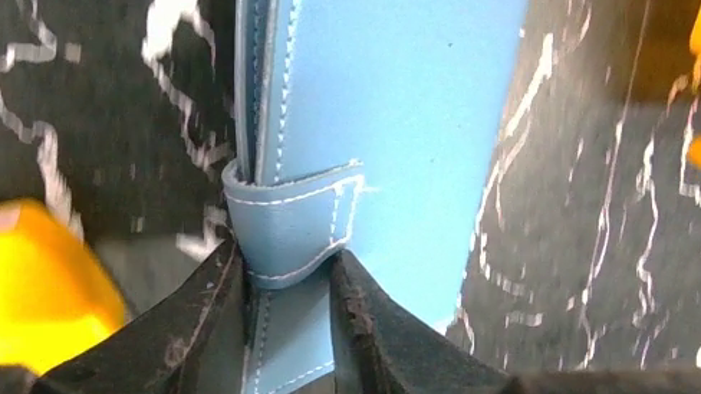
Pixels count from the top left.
### Looking from the bottom of the picture upward, is the rounded yellow-orange block @ [9, 291] seen earlier than the wallet?
a: no
b: yes
b

### Would choosing the wallet be an error if the request was for whichever of the wallet and the rounded yellow-orange block @ [9, 291] is further right in the image?
a: yes
b: no
b

### If the wallet and the rounded yellow-orange block @ [9, 291] swapped places, would the wallet end up farther left in the picture?
a: no
b: yes
b

### Turn the image a quarter turn anticlockwise: which of the wallet or the rounded yellow-orange block @ [9, 291] is then nearer the left-hand edge?
a: the rounded yellow-orange block
b: the wallet
b

